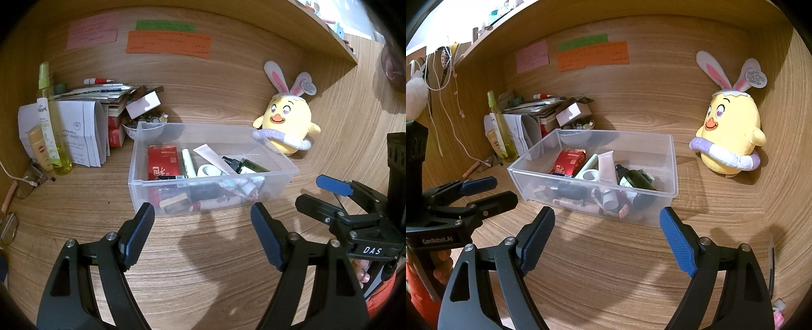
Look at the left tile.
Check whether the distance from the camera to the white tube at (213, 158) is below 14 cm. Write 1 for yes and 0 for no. 0
